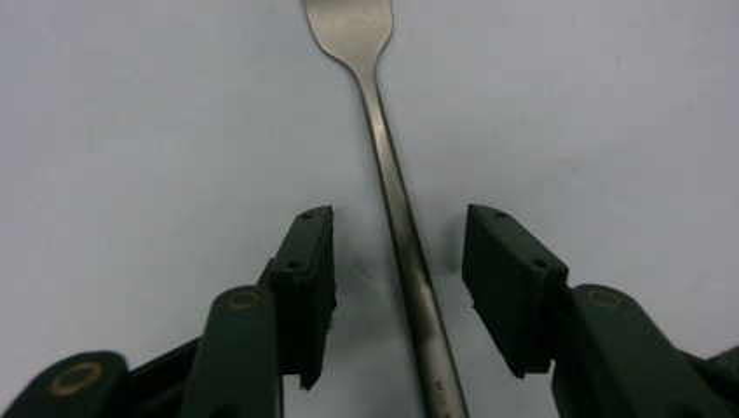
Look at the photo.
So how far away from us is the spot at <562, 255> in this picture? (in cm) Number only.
11.4
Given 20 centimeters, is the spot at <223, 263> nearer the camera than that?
yep
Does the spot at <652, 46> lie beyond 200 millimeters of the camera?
nope
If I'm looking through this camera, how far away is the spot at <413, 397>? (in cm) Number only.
11.7
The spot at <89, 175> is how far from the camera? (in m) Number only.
0.107
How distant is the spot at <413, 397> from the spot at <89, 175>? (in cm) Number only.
11.6
